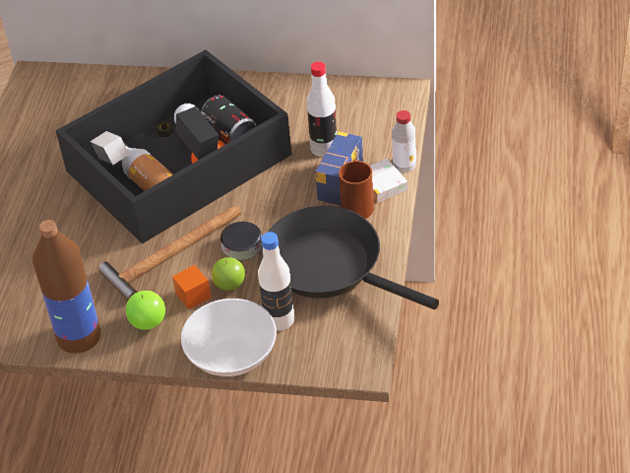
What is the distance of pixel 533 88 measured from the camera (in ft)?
13.982

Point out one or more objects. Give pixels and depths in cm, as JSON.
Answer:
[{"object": "block", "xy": [196, 132], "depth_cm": 293.8}, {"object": "bottle", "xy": [404, 143], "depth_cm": 296.4}]

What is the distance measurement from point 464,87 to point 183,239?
5.374 feet

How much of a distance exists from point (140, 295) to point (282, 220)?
347 mm

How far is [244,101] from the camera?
3110 mm

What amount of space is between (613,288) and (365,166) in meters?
1.078

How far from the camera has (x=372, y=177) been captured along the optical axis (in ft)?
9.487

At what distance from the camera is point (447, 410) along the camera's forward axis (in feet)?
11.309

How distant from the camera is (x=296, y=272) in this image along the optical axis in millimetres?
2837

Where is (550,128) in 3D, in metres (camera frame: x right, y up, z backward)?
(0.695, 0.318, -4.131)

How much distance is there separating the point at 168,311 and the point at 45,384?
91.2cm

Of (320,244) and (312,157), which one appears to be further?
(312,157)

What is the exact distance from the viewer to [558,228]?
12.633ft

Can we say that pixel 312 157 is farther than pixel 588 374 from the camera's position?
No

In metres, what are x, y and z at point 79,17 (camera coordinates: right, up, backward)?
(-0.547, 0.508, -3.252)

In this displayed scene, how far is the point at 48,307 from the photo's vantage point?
265.4cm

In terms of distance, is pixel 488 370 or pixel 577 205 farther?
pixel 577 205

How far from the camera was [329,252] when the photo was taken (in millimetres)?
2870
